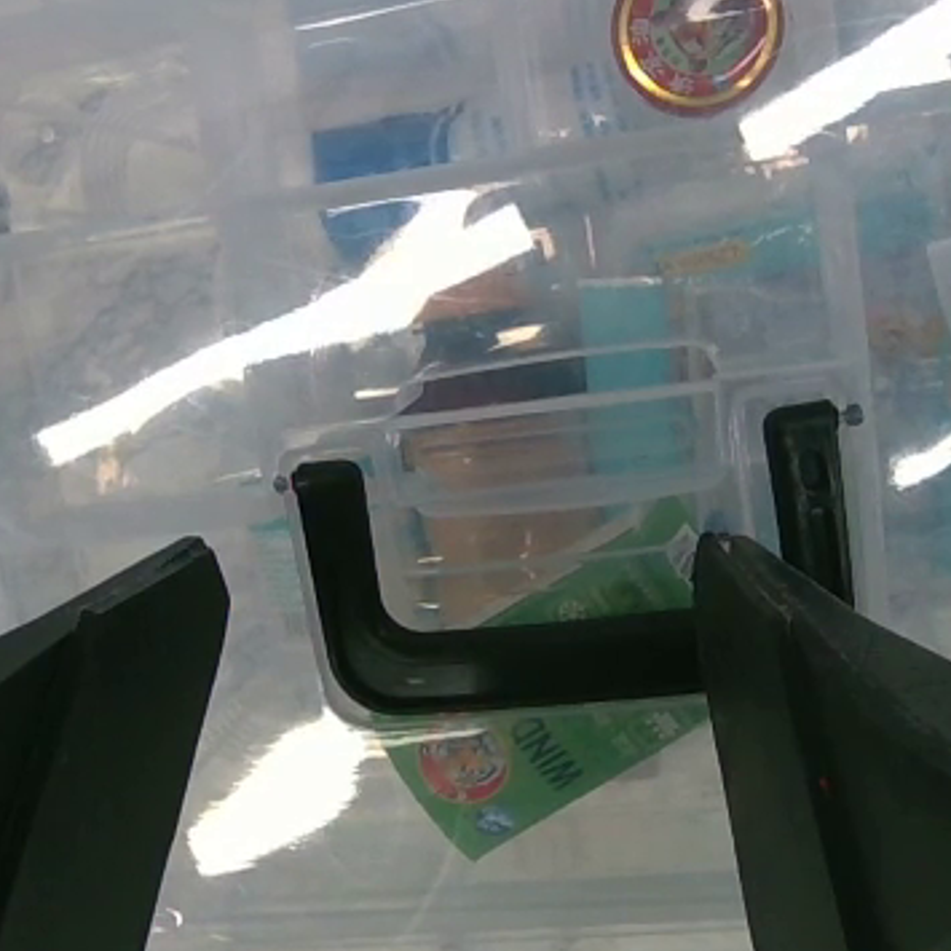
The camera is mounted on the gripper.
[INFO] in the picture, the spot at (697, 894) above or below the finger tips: below
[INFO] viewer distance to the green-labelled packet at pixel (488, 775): 17 centimetres
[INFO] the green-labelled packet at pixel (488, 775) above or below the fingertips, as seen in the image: below
